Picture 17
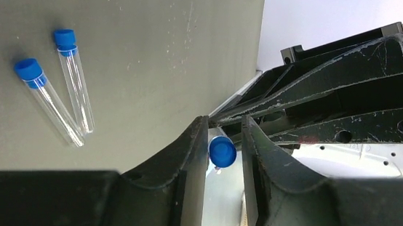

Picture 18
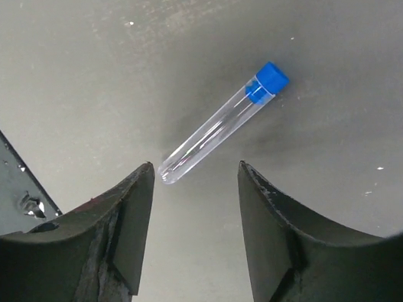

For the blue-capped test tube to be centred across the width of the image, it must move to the left.
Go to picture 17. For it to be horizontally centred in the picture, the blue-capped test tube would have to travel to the right.
